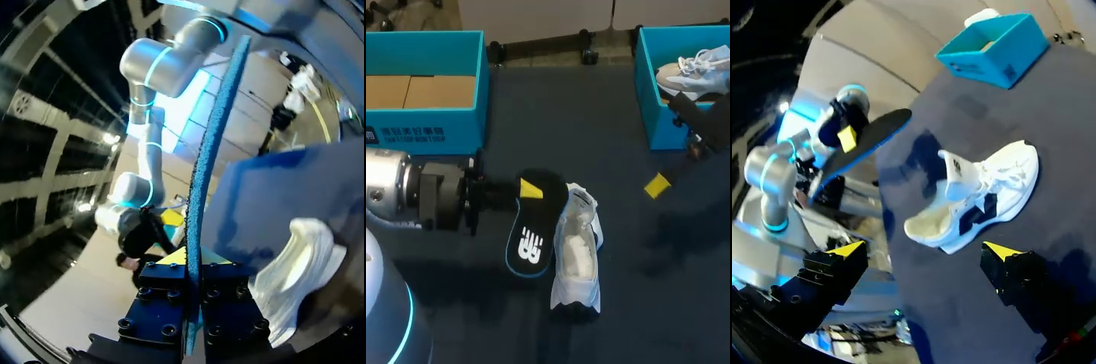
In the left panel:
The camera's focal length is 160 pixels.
For this image, is the insole at (207, 152) less than 0.04 m away from the camera? Nope
How far away does the spot at pixel (107, 293) sit from the point where this was shot? Give it in m. No need to be exact. Reply in plain English. The z-distance from the camera to the spot at pixel (107, 293) is 1.8 m.
So is the spot at pixel (112, 224) further from the camera than 0.9 m, would you say? Nope
Using depth, how far is the spot at pixel (107, 293) from the spot at pixel (70, 155)? Give it in m. No need to be exact. Reply in plain English. The real-world distance between the spot at pixel (107, 293) and the spot at pixel (70, 155) is approximately 4.0 m.
